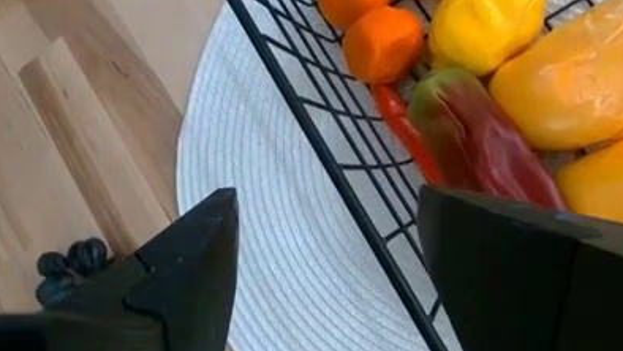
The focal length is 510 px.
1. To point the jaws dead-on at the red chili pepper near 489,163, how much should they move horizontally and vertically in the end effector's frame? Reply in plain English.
In the gripper frame, pointing the fingers straight at the red chili pepper near 489,163 calls for a shift of 3.3 inches right and 1.8 inches down.
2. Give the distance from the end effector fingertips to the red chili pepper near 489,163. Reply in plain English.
Right now, the red chili pepper near 489,163 is 6.0 inches from the gripper tips.
